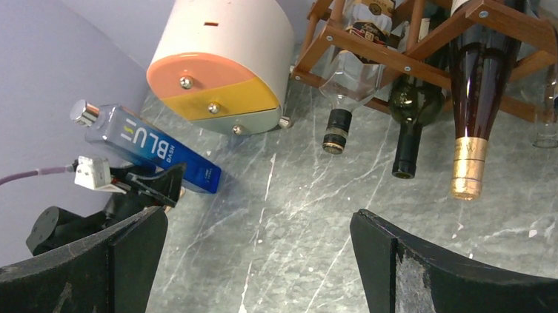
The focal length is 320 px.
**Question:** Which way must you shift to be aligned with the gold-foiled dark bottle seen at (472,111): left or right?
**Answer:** right

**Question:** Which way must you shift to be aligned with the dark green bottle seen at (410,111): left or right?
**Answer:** right

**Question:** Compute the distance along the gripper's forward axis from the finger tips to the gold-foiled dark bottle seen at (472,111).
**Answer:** about 0.190 metres

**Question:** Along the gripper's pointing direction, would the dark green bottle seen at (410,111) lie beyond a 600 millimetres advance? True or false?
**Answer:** false

